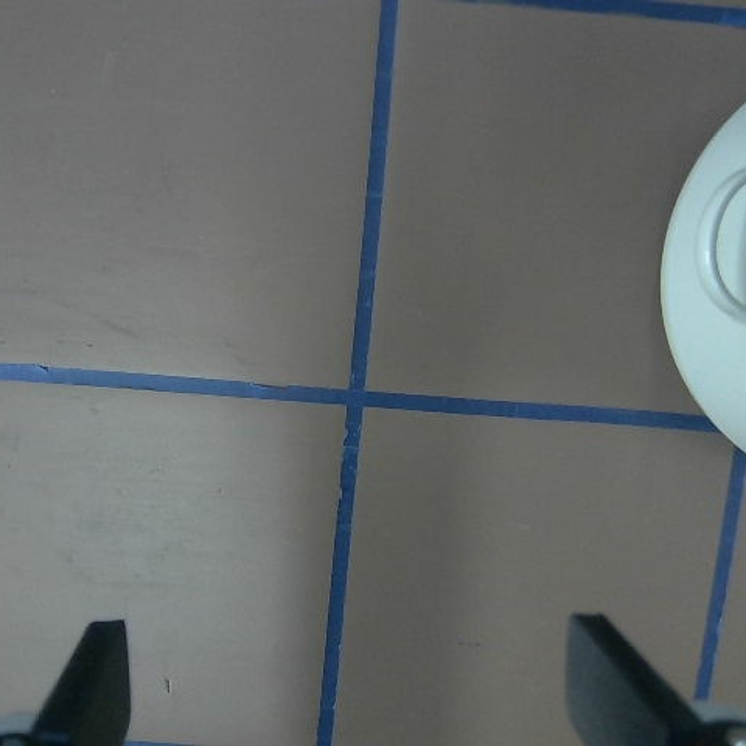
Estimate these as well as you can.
Query: What's the approach-axis offset to the loop handle at (x=742, y=272) from the fingertips (mm)?
Result: 169 millimetres
Query: L/R offset to the loop handle at (x=742, y=272) from the tips (mm)?
Result: 191 millimetres to the right
